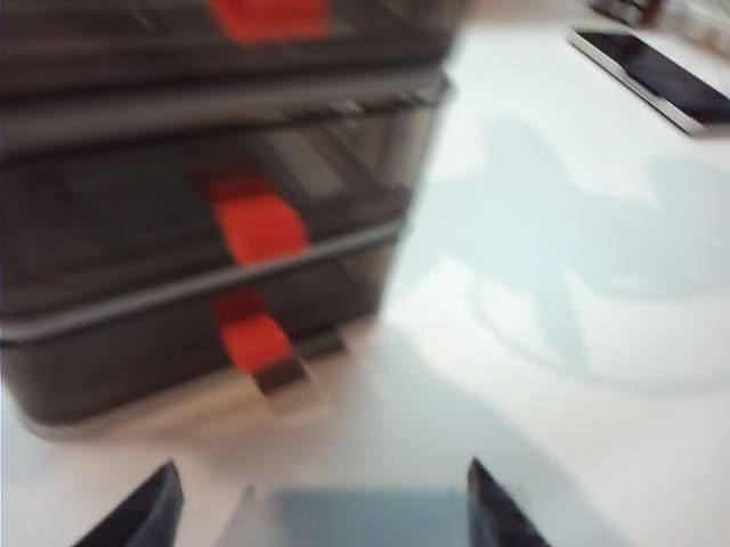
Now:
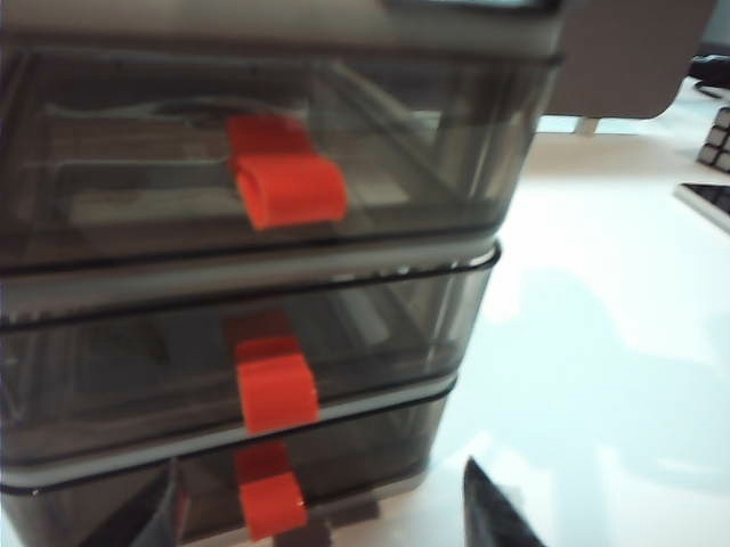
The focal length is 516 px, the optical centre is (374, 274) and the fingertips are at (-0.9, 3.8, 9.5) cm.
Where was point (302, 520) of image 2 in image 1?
[287, 353]
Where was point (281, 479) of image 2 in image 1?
[260, 319]
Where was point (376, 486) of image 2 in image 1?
[339, 325]
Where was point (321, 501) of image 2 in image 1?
[293, 340]
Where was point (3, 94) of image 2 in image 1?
out of view
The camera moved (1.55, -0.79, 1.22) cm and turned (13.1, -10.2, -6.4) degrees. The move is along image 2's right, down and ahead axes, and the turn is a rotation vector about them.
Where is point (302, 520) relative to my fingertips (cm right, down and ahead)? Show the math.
In image 1: (287, 353)
Lens distortion: small
Corrected for the turn = (287, 353) rotated by (-13.1, 10.2, 6.4) degrees = (362, 472)
Shift in x = 362 − 302 = 60 px
Pixels from centre = 362 − 374 = -12 px
Depth = (focal length × move right − pixels from centre × move ahead) ÷ shift = (516 × 1.55 − (-12) × 1.22) ÷ 60 = (799.8 − (-14.64)) ÷ 60 = 814.44 ÷ 60 = 13.6 cm
Right of the camera = (x − centre x) × depth ÷ focal length = (302 − 374) × 13.6 ÷ 516 = -1.9 cm
Down from the camera = (y − centre y) × depth ÷ focal length = (520 − 274) × 13.6 ÷ 516 = 6.5 cm
Offset = (right, down, depth) − fingertips = (-1.9, 6.5, 13.6) − (-0.9, 3.8, 9.5) = (-1.0, 2.7, 4.1) cm
Is that point where the fingertips would close? no
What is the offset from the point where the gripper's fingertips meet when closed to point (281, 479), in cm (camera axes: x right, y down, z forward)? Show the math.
In image 1: (260, 319)
Lens distortion: small
Corrected for the turn = (260, 319) rotated by (-13.1, 10.2, 6.4) degrees = (340, 431)
Shift in x = 340 − 281 = 59 px
Pixels from centre = 340 − 374 = -34 px
Depth = (focal length × move right − pixels from centre × move ahead) ÷ shift = (516 × 1.55 − (-34) × 1.22) ÷ 59 = (799.8 − (-41.48)) ÷ 59 = 841.28 ÷ 59 = 14.3 cm
Right of the camera = (x − centre x) × depth ÷ focal length = (281 − 374) × 14.3 ÷ 516 = -2.6 cm
Down from the camera = (y − centre y) × depth ÷ focal length = (479 − 274) × 14.3 ÷ 516 = 5.7 cm
Offset = (right, down, depth) − fingertips = (-2.6, 5.7, 14.3) − (-0.9, 3.8, 9.5) = (-1.7, 1.9, 4.8) cm
Is that point where the fingertips would close? no
